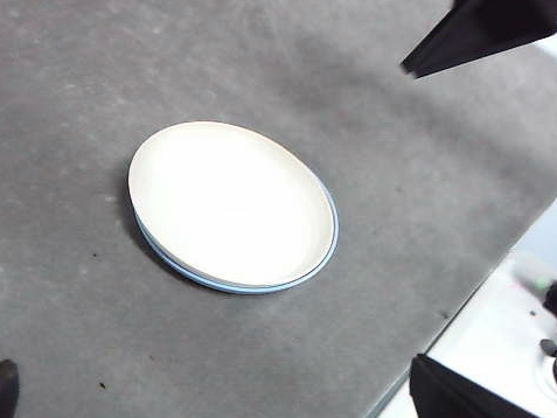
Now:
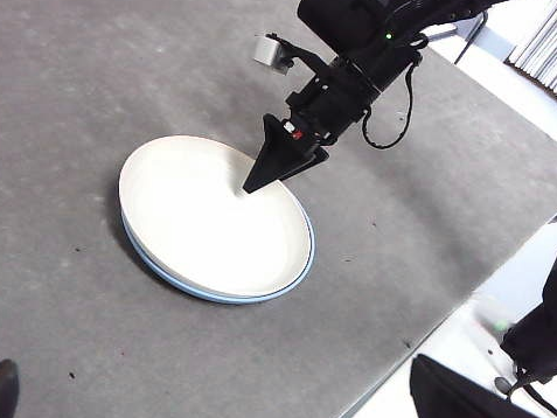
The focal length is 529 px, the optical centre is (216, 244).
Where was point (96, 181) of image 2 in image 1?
[105, 180]
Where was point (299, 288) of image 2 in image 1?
[326, 269]
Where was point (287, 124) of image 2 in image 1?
moved
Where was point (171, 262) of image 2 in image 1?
[190, 257]
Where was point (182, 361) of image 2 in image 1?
[212, 358]
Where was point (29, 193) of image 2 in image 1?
[39, 201]
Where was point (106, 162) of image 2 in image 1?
[114, 159]
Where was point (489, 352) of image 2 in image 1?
[532, 313]
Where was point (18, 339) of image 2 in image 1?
[44, 354]
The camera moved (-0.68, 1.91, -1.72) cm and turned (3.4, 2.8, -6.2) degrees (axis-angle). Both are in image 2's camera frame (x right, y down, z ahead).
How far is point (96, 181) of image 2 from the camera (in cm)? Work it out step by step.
In image 1: (105, 180)
Lens distortion: small
Corrected for the turn = (105, 180) rotated by (-3.4, -2.8, 6.2) degrees = (84, 198)
Shift in y = 198 - 181 = 17 px
Pixels from centre = 198 - 244 = -46 px
Depth = (focal length · move down - pixels from centre · move ahead) / shift = (529 · 1.91 - (-46) · (-1.72)) / 17 = (1010.39 - 79.12) / 17 = 931.27 / 17 = 54.8 cm
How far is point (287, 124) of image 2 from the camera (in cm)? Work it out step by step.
In image 1: it moved, so can't triangulate
Estimated depth ≈ 50.8 cm
